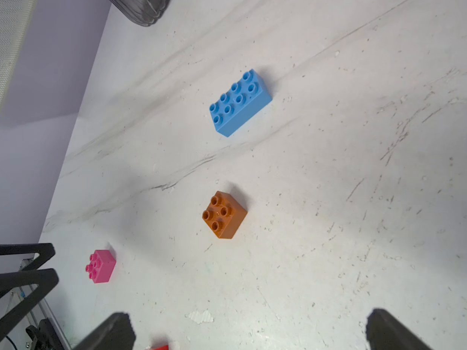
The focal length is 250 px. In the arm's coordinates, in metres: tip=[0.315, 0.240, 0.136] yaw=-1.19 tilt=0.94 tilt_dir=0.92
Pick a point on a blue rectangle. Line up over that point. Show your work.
Blue rectangle: at (240, 102)
Spot straight below the gripper: (339, 297)
Error right in the picture ≈ -0.072 m
Error up in the picture ≈ 0.165 m
Picture right, in the arm's axes = (cos(yaw), sin(yaw)) = (cos(-1.19), sin(-1.19)) = (0.372, -0.928)
Picture up, in the arm's axes = (-sin(yaw), cos(yaw)) = (0.928, 0.372)
Move = error right * picture right + error up * picture up = -0.072 * (0.372, -0.928) + 0.165 * (0.928, 0.372) = (0.126, 0.128) m
New position = tip + move = (0.315, 0.240) + (0.126, 0.128) = (0.441, 0.368) m
Length of the move = sqrt(0.126^2 + 0.128^2) = 0.180 m
Already lined up (within 0.02 m)? 0.180 >= 0.02, so no
